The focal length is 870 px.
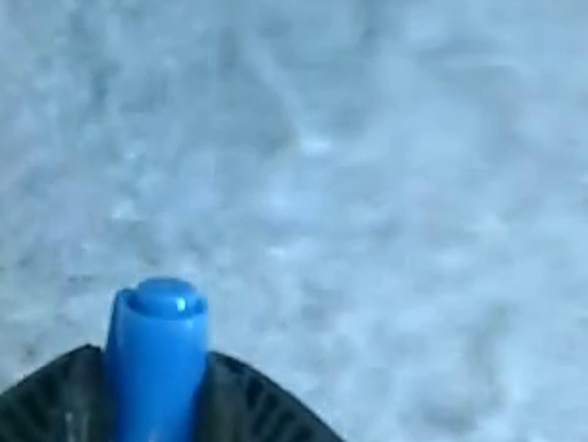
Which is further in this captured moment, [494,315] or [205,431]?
[494,315]

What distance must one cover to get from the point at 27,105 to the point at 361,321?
0.07 metres

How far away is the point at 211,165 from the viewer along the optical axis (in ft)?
0.46

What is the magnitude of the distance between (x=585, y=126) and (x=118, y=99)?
0.07 metres

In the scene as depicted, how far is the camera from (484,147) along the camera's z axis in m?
0.14

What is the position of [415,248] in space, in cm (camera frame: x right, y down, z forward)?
(2.0, 0.4, 14.7)

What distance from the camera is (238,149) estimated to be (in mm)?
139

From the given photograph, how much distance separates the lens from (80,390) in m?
0.12

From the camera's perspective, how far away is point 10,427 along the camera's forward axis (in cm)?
10.5

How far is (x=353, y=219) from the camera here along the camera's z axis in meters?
0.14

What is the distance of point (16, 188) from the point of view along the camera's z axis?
0.14 m

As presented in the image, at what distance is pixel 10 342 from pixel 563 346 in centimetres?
9.5

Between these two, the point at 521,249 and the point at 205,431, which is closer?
the point at 205,431

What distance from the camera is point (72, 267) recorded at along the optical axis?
0.14 m

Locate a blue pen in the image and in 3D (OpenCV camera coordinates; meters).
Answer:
(153, 323), at (-0.019, 0.014, 0.114)

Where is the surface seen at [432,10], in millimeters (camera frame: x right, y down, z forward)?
(21, -32, 136)

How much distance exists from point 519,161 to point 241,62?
0.05 meters
